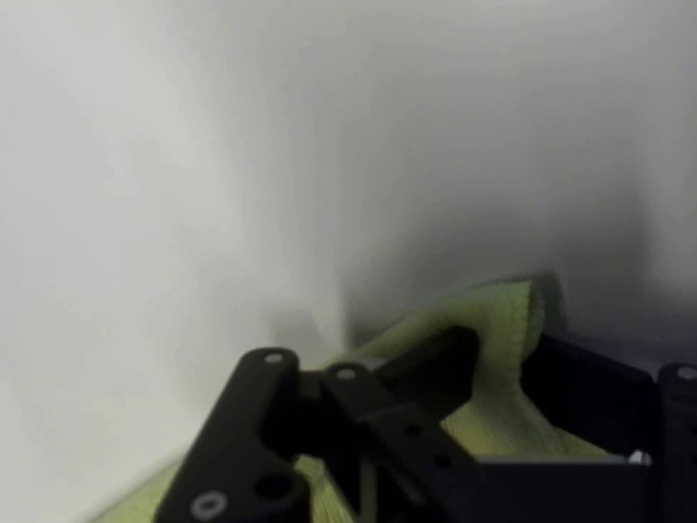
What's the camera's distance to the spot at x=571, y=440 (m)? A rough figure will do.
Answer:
Approximately 0.13 m.
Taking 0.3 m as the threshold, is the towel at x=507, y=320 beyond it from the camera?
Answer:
No.
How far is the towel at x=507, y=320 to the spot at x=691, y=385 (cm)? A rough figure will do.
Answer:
Approximately 4 cm.
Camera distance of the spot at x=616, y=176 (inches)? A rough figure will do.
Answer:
Approximately 5 in.
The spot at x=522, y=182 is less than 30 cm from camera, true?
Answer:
Yes.
